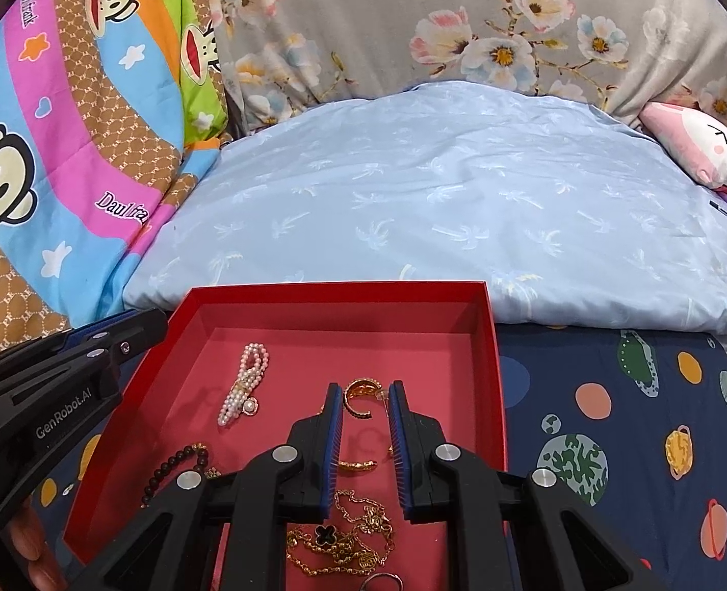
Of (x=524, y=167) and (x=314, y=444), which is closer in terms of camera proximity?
(x=314, y=444)

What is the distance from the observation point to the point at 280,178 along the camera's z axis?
44.1 cm

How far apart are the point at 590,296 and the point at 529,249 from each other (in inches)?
2.62

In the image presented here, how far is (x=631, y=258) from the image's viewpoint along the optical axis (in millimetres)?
216

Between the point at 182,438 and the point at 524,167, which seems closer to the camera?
the point at 182,438

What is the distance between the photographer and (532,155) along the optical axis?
42.5cm

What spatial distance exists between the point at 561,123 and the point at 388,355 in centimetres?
74.1

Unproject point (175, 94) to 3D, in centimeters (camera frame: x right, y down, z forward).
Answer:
(-40.1, -44.1, 48.7)

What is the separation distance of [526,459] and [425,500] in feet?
0.42

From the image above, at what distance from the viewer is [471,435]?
0.17m

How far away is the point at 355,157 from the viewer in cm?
46.7

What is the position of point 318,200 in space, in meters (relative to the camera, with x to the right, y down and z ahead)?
(-0.052, -0.112, 0.359)

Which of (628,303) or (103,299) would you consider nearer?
(628,303)

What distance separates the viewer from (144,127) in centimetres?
43.2

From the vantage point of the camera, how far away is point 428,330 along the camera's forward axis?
0.755 ft

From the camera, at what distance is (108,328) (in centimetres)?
10.1

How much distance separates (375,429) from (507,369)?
0.325 feet

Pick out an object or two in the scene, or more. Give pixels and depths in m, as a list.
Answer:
- gold cuff (362,396): 0.200 m
